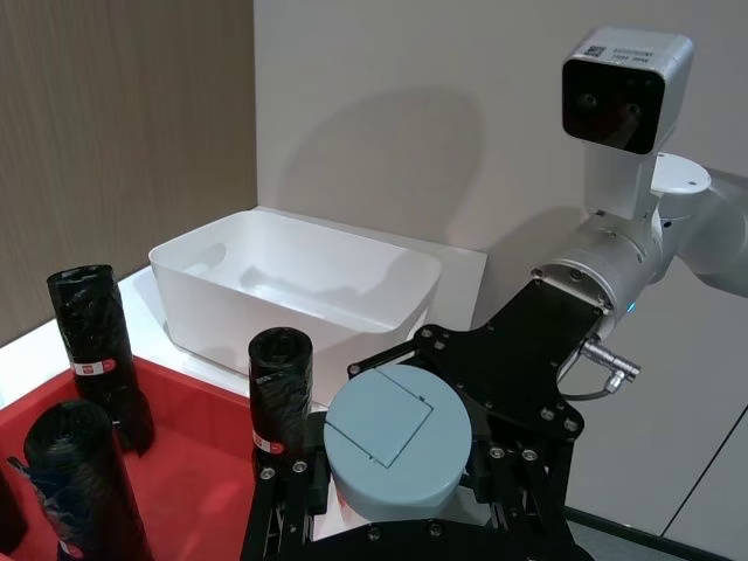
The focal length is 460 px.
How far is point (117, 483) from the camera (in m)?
0.242
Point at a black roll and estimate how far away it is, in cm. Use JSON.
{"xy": [87, 300], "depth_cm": 34.0}
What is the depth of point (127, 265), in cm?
67.4
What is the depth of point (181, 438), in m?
0.415
